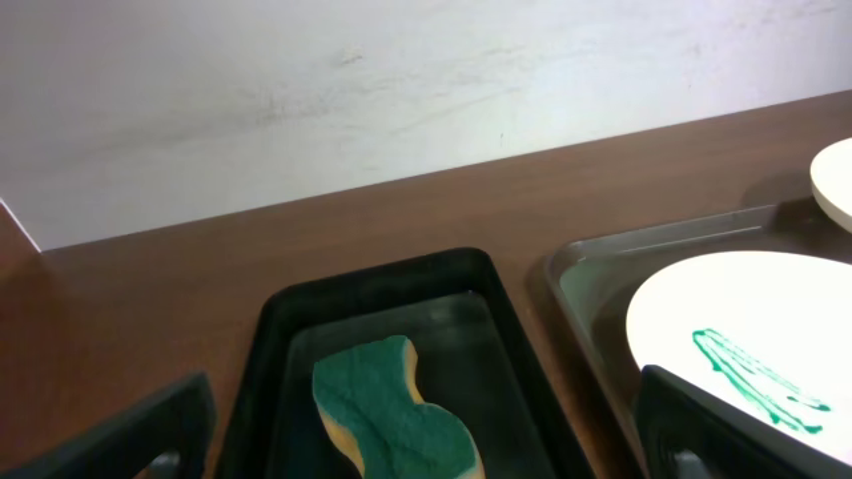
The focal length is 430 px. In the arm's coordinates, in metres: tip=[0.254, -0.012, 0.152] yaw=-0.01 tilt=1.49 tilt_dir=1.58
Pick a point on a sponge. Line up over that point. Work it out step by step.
Sponge: pixel (393, 413)
Spot straight below the gripper: below the image
Gap right in the image ≈ -0.042 m
Gap up in the image ≈ 0.097 m
Image right, in the arm's axes = (cos(yaw), sin(yaw)) = (cos(-0.01), sin(-0.01)) = (1.000, -0.010)
Image up, in the arm's axes = (-sin(yaw), cos(yaw)) = (0.010, 1.000)
Move = gap right · image right + gap up · image up = -0.042 · (1.000, -0.010) + 0.097 · (0.010, 1.000) = (-0.041, 0.097) m
Target = tip + move = (0.254, -0.012) + (-0.041, 0.097) = (0.213, 0.085) m
Length of the move = √((-0.041)² + 0.097²) = 0.105 m
Lined up already (within 0.02 m)? 0.105 ≥ 0.02, so no
